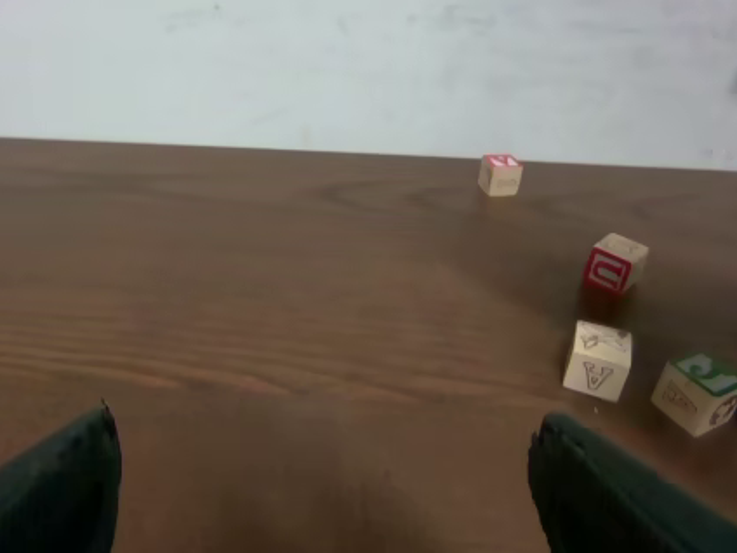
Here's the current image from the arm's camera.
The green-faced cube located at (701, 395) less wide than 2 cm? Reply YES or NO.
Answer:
NO
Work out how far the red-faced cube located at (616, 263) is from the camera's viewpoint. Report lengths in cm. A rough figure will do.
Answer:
39 cm
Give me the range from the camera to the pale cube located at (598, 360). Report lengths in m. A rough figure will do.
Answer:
0.31 m
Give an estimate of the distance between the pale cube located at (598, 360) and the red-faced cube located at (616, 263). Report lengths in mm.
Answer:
112 mm
